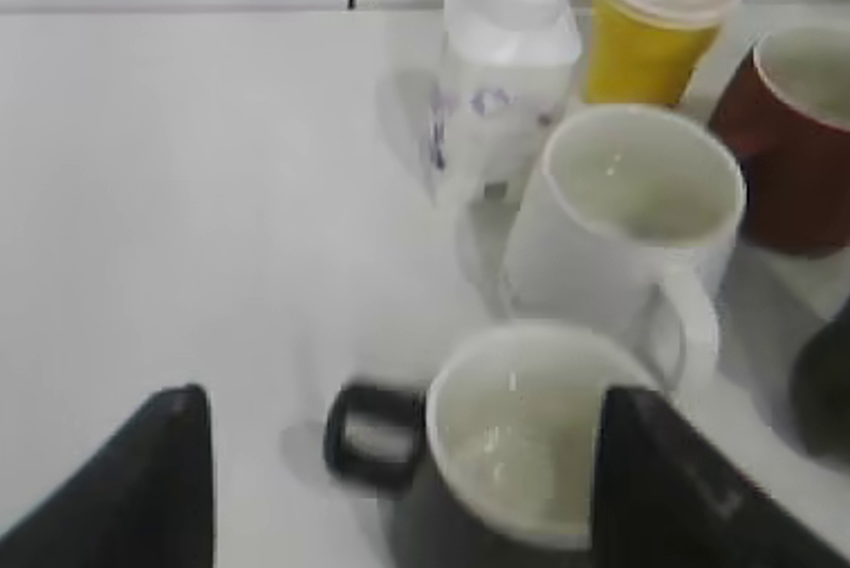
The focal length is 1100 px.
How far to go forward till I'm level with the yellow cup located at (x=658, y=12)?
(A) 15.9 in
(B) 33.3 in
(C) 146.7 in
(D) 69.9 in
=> (A) 15.9 in
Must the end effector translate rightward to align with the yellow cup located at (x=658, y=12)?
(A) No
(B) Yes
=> (B) Yes
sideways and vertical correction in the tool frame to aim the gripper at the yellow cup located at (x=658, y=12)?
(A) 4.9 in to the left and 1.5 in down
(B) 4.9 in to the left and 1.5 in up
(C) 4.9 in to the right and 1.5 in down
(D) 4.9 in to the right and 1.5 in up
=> (C) 4.9 in to the right and 1.5 in down
